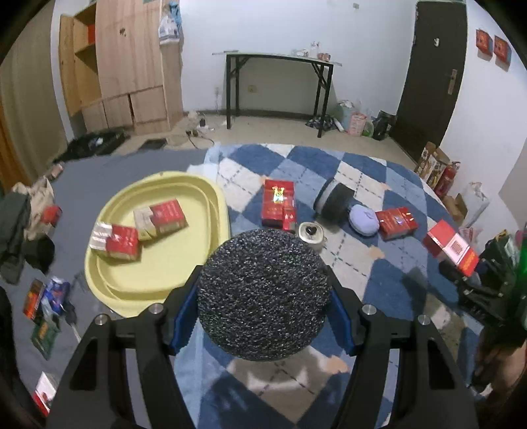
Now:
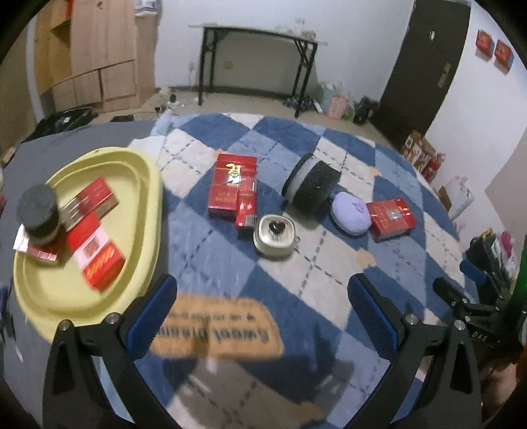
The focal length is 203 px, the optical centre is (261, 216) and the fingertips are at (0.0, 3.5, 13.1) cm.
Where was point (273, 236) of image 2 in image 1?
[308, 236]
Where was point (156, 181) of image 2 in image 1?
[222, 200]
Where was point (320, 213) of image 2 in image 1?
[341, 221]
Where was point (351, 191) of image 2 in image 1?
[364, 204]
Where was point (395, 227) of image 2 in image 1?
[399, 229]
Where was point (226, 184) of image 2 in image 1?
[273, 201]
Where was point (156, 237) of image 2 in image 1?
[229, 238]
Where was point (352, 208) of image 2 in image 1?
[364, 215]
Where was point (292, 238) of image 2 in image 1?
[321, 238]
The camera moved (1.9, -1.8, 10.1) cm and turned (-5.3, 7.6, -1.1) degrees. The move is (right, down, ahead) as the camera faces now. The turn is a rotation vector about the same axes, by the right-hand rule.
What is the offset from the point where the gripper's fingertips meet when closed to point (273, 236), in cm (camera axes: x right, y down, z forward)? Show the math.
Match in image 1: (308, 236)
Lens distortion: small
Corrected for the turn = (308, 236) rotated by (5.3, -7.6, 1.1) degrees = (280, 218)
Parallax in y = 218 - 236 = -18 px
Pixels from centre = 218 - 216 = 2 px
Depth = (focal length * move down - pixels from centre * move ahead) / parallax = (203 * (-1.8) - 2 * 10.1) / (-18) = (-365.4 - 20.2) / (-18) = -385.6 / (-18) = 21.4 cm
Right of the camera = (x - centre x) * depth / focal length = (273 - 261) * 21.4 / 203 = 1.3 cm
Down from the camera = (y - centre y) * depth / focal length = (236 - 216) * 21.4 / 203 = 2.1 cm
From the fingertips = (right, down, depth) - fingertips = (1.3, 2.1, 21.4) - (0.0, 3.5, 13.1) = (1.3, -1.4, 8.3) cm
Between the fingers? no
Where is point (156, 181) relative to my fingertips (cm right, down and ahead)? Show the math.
Match in image 1: (222, 200)
Lens distortion: too large to triangulate
Depth: about 21.8 cm
Right of the camera: about -12.6 cm
Down from the camera: about -4.2 cm
From the fingertips = (right, down, depth) - fingertips = (-12.6, -4.2, 21.8) - (0.0, 3.5, 13.1) = (-12.6, -7.7, 8.7) cm
Between the fingers? no
